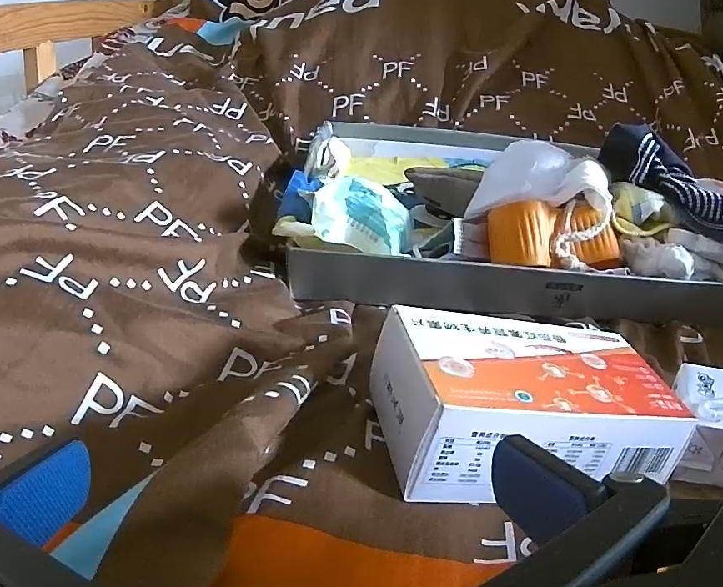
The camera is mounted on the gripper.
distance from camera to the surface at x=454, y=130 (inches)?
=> 23.0 inches
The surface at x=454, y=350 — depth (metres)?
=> 0.249 metres
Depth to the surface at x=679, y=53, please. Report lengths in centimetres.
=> 71.0 centimetres
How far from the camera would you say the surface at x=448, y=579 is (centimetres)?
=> 18.9 centimetres
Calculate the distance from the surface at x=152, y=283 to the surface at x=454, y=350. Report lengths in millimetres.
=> 158 millimetres
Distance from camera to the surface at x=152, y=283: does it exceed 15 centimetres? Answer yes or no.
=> yes
